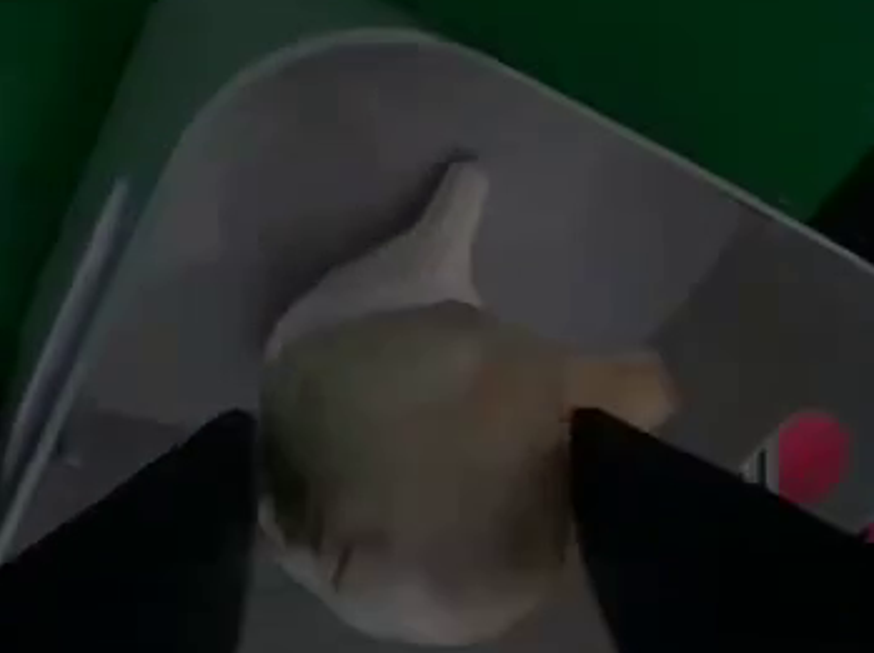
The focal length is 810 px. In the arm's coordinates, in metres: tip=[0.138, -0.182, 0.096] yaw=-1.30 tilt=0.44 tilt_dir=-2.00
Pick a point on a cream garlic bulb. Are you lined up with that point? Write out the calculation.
Cream garlic bulb: pixel (419, 471)
Spot straight below the gripper: (418, 441)
Error right in the picture ~ -0.004 m
Error up in the picture ~ 0.004 m
Picture right, in the arm's axes = (cos(yaw), sin(yaw)) = (cos(-1.30), sin(-1.30)) = (0.267, -0.964)
Picture up, in the arm's axes = (-sin(yaw), cos(yaw)) = (0.964, 0.267)
Move = error right * picture right + error up * picture up = -0.004 * (0.267, -0.964) + 0.004 * (0.964, 0.267) = (0.003, 0.005) m
Target = tip + move = (0.138, -0.182) + (0.003, 0.005) = (0.141, -0.177) m
Distance to move = sqrt(0.003**2 + 0.005**2) = 0.006 m
Lined up (within 0.02 m)? 0.006 < 0.02, so yes
